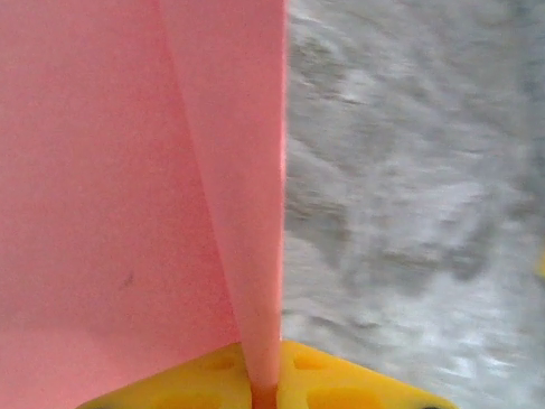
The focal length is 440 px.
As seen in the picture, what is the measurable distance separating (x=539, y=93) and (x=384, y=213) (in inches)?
16.66

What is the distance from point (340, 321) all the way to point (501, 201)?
12.23 inches

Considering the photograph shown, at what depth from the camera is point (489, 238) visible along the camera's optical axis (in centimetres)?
50.4

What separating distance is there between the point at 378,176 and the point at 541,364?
381mm

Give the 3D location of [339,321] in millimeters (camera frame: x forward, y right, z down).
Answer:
(335, 51, 88)

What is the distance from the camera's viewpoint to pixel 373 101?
38.7cm

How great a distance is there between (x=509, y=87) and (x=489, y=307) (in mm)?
288

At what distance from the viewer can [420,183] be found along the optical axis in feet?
1.387

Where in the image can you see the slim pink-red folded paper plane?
(60, 211)

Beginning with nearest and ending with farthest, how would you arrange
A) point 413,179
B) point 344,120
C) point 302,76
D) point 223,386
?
point 223,386, point 302,76, point 344,120, point 413,179

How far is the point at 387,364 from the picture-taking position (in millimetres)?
368

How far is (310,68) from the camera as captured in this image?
1.113 feet

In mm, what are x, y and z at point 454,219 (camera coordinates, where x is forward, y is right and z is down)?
(459, 188, 15)

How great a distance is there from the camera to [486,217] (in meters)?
0.503

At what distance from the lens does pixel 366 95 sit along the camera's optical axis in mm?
382

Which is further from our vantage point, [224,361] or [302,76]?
[302,76]

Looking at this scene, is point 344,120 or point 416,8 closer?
point 344,120

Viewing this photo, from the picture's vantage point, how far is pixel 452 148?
46.8 cm
